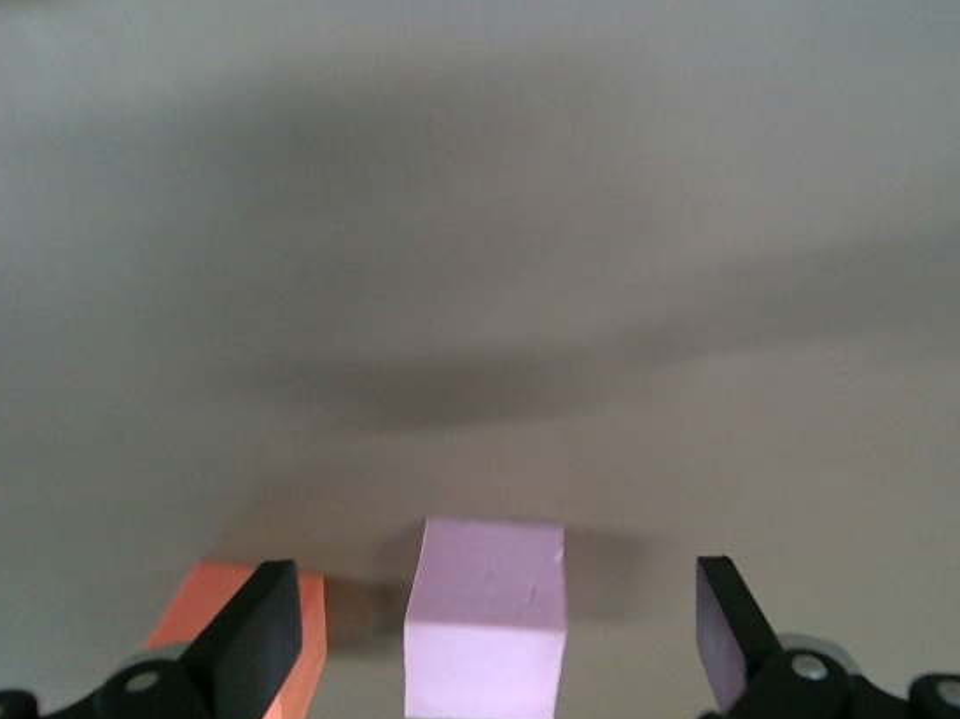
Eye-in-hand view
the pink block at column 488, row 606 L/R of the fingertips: left
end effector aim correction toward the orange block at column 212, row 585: left by 0.14 metres, down by 0.08 metres
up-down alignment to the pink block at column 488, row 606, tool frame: down by 0.07 metres
